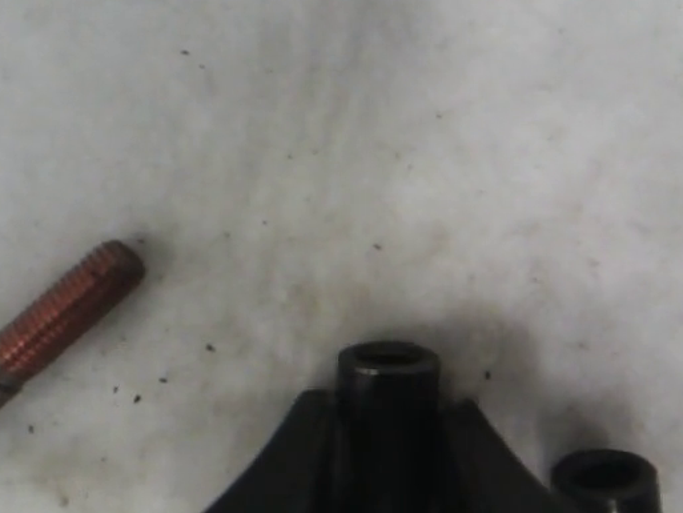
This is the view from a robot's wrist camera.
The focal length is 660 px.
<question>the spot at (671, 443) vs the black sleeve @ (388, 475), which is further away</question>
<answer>the spot at (671, 443)</answer>
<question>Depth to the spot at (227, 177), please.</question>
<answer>12 cm</answer>
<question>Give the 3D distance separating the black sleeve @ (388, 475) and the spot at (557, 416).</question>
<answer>4 cm</answer>
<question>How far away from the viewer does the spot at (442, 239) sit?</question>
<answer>12 cm</answer>
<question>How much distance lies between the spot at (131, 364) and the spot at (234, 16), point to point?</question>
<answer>6 cm</answer>
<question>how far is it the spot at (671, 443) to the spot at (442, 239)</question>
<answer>6 cm</answer>
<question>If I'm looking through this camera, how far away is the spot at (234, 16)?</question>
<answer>11 cm</answer>
